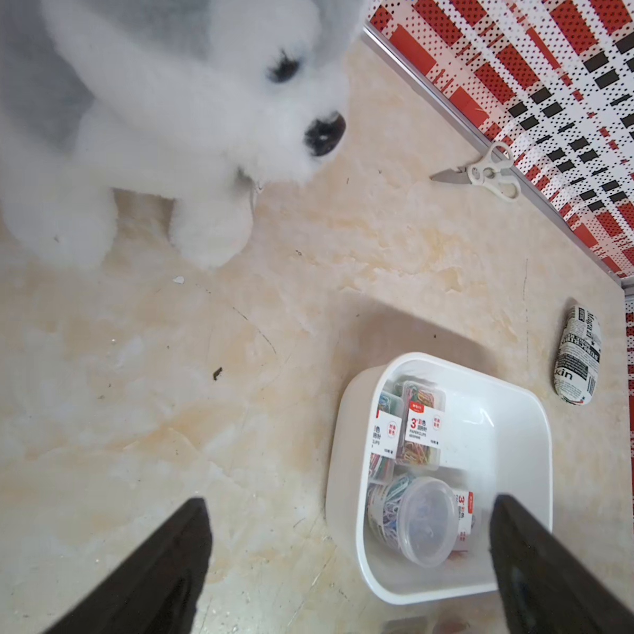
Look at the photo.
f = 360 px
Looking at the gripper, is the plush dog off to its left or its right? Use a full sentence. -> From the hand's current position, the plush dog is to the left.
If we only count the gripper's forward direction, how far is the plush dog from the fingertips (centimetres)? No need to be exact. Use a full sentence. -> Counting only the direction the gripper points, the plush dog is ahead of the jaw tips by 8 centimeters.
